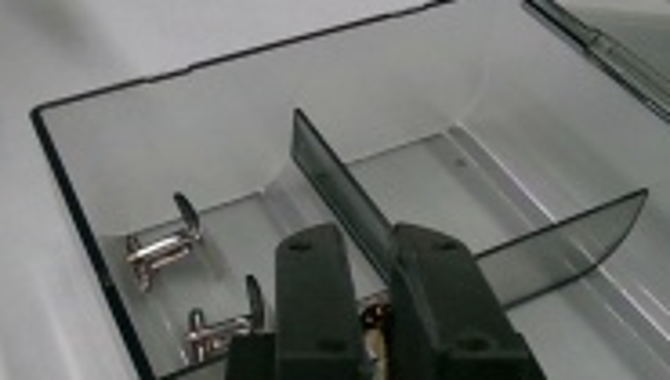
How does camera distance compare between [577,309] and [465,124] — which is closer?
[577,309]

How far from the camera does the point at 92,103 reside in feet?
0.528

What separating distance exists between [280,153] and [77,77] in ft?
0.261

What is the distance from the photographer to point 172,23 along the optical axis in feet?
0.858

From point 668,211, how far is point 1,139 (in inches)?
6.81

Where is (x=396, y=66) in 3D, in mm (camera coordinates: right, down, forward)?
(15, -30, 199)

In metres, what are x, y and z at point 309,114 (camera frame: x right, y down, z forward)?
(-0.006, -0.019, 0.195)

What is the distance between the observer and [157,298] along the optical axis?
180 millimetres

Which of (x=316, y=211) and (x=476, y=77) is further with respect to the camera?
(x=476, y=77)

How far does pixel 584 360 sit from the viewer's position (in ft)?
0.572

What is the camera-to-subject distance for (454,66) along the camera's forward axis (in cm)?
21.0

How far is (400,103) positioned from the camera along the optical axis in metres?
0.209

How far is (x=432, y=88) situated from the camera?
211mm

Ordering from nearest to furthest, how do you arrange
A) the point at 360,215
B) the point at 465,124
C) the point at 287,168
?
the point at 360,215
the point at 287,168
the point at 465,124

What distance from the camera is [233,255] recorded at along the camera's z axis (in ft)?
0.622

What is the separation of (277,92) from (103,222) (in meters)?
0.051

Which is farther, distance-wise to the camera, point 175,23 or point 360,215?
point 175,23

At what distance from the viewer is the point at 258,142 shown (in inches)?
7.61

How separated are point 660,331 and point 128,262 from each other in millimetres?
124

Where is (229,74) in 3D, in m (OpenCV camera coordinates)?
(-0.023, -0.025, 0.174)

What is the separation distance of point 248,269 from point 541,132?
0.088m

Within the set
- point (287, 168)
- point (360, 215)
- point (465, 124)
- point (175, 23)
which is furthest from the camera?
point (175, 23)

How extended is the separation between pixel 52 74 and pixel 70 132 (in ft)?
0.282
